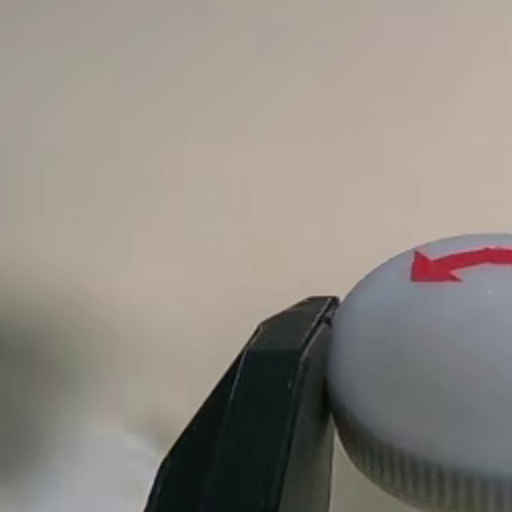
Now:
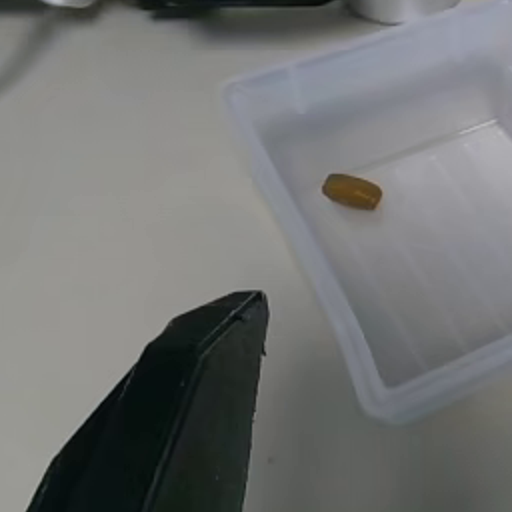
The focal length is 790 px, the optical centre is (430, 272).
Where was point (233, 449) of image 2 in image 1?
on the gripper
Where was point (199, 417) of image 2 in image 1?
on the gripper
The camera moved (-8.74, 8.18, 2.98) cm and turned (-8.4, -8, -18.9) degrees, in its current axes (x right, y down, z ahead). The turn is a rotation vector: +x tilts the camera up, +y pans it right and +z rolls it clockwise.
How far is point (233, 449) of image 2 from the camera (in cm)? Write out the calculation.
Match in image 1: it moves with the camera, so can't triangulate
Depth ≈ 10.5 cm
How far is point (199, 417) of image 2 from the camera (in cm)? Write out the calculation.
Match in image 1: it moves with the camera, so can't triangulate
Depth ≈ 9.3 cm
